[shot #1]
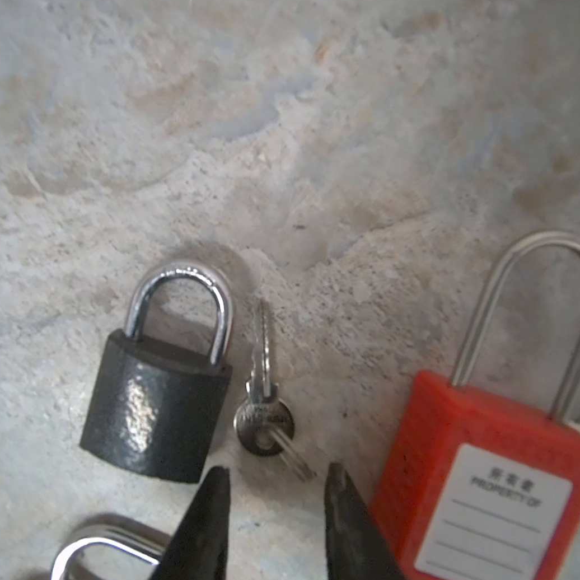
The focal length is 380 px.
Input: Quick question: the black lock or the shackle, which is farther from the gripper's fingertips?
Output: The shackle
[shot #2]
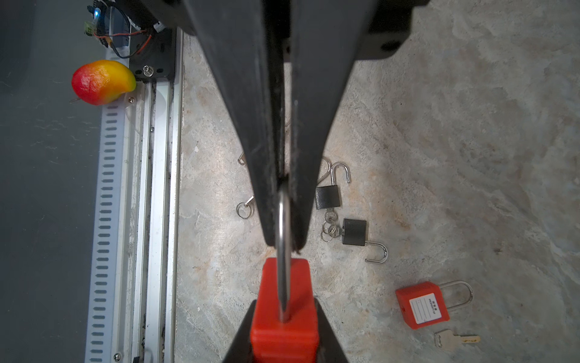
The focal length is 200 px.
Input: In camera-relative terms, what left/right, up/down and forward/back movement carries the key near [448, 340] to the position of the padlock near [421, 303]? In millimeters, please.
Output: 41 millimeters to the left, 50 millimeters up, 11 millimeters back
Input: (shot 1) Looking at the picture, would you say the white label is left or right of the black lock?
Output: Right
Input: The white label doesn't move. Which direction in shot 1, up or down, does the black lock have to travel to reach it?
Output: Down
